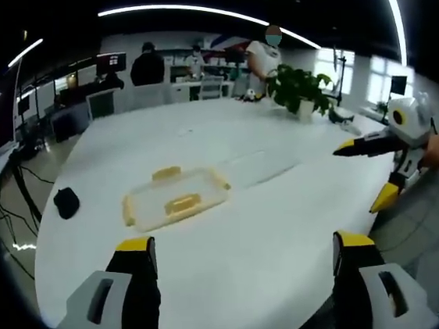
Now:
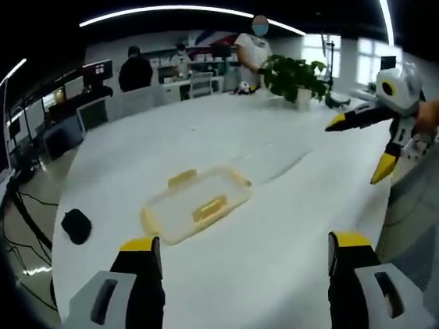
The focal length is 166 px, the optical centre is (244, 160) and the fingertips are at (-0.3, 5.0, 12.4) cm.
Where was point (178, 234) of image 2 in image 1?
[151, 223]
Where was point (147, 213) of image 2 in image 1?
[128, 201]
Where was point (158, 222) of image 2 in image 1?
[136, 210]
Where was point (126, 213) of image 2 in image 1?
[112, 199]
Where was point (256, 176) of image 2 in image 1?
[239, 180]
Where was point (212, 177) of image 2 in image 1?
[194, 176]
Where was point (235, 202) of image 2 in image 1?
[210, 201]
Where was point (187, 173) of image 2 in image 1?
[171, 169]
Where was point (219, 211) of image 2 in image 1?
[193, 208]
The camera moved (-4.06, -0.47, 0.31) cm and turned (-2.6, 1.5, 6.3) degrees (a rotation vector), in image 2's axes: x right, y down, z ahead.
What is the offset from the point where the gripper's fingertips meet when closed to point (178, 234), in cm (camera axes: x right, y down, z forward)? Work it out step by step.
Match in image 1: (151, 223)
Lens distortion: too large to triangulate
Depth by eye ≈ 21.2 cm
Right of the camera ≈ -9.7 cm
Down from the camera ≈ 10.9 cm
Offset = (right, down, depth) − fingertips = (-9.7, 10.9, 21.2) − (-0.3, 5.0, 12.4) = (-9.4, 5.9, 8.8) cm
If I closed now, would that point be between the fingertips? no
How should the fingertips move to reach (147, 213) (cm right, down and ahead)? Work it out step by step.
Match in image 1: (128, 201)
Lens distortion: too large to triangulate
Depth by eye ≈ 23.5 cm
Right of the camera ≈ -16.4 cm
Down from the camera ≈ 9.0 cm
Offset = (right, down, depth) − fingertips = (-16.4, 9.0, 23.5) − (-0.3, 5.0, 12.4) = (-16.1, 4.0, 11.1) cm
If I closed now, would that point be between the fingertips? no
